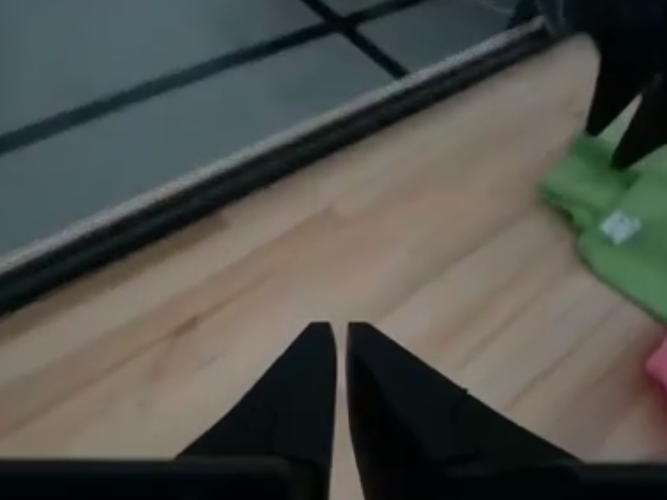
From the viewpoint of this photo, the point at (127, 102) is 1.633 m away.
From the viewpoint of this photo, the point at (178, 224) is 0.384 m away.
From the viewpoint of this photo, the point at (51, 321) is 0.330 m away.
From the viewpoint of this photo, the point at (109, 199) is 1.415 m away.
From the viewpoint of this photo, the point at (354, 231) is 0.415 m away.
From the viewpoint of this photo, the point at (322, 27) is 2.035 m away.
